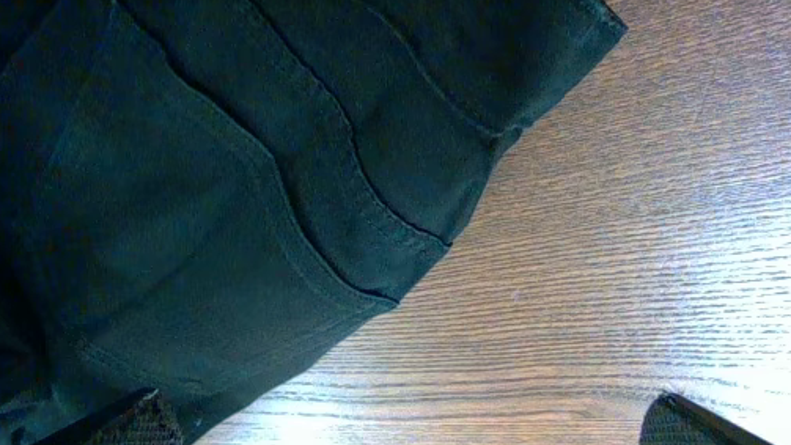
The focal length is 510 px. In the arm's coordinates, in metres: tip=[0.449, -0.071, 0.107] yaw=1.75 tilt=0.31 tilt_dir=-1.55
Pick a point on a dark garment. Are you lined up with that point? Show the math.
Dark garment: at (250, 109)
Going straight down, the gripper lands at: (501, 215)
Offset right in the image ≈ -0.097 m
Offset up in the image ≈ 0.038 m
Image right, in the arm's axes = (cos(yaw), sin(yaw)) = (cos(1.75), sin(1.75)) = (-0.178, 0.984)
Image up, in the arm's axes = (-sin(yaw), cos(yaw)) = (-0.984, -0.178)
Move = offset right · image right + offset up · image up = -0.097 · (-0.178, 0.984) + 0.038 · (-0.984, -0.178) = (-0.020, -0.102) m
Goal = tip + move = (0.449, -0.071) + (-0.020, -0.102) = (0.429, -0.173) m
Length of the move = √((-0.020)² + (-0.102)²) = 0.104 m
Lined up (within 0.02 m)? 0.104 ≥ 0.02, so no
